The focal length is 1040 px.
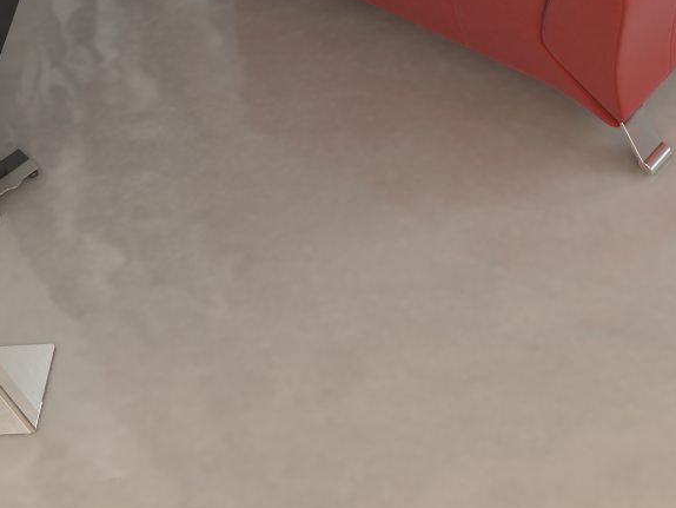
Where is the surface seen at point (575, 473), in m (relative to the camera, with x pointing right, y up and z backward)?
(0.56, -0.52, -2.49)

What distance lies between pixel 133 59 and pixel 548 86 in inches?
56.8

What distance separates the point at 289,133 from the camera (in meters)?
3.32

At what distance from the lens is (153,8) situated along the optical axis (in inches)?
150

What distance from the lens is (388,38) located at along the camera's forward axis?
11.5ft

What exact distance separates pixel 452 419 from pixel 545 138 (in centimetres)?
97

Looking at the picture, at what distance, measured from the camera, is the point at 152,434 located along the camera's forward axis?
2732 millimetres

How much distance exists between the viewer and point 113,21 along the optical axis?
381 centimetres

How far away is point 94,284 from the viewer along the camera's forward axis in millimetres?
3068

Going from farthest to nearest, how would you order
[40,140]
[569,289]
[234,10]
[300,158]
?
[234,10]
[40,140]
[300,158]
[569,289]

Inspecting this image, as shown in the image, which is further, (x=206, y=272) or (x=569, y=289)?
(x=206, y=272)

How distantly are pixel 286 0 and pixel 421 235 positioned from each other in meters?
1.20

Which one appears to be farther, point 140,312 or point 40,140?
point 40,140

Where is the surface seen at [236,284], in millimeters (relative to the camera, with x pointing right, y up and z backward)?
(-292, -87, -2987)

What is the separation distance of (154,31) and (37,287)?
1128mm

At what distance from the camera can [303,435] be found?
2662mm

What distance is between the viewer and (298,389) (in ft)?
9.01

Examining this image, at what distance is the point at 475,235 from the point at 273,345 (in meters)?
0.65

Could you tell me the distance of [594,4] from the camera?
2543 millimetres

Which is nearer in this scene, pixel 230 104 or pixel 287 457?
pixel 287 457

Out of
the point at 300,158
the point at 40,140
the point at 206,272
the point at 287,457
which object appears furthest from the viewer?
the point at 40,140

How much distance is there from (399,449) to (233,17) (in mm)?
1814

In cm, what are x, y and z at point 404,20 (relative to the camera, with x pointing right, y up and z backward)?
(23, 80, -355)
